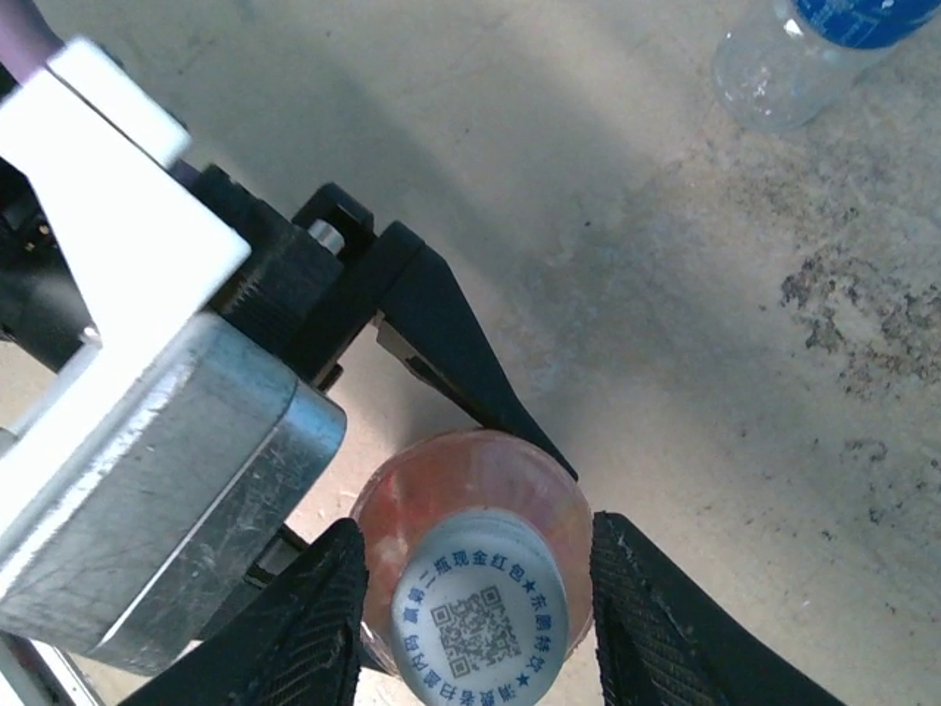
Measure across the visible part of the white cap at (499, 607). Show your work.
Actual size ≈ 2.8 cm
Opposite edges: (391, 607), (566, 607)
Apparent size = 566 − 391 = 175 px
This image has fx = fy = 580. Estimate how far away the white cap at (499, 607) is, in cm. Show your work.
Distance from the camera = focal length × actual size / apparent size = 580 × 2.8 / 175 = 9.3 cm
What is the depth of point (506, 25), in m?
0.32
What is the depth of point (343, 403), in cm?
28.5
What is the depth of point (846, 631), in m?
0.27
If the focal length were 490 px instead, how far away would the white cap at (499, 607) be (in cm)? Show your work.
Distance from the camera = focal length × actual size / apparent size = 490 × 2.8 / 175 = 7.8 cm
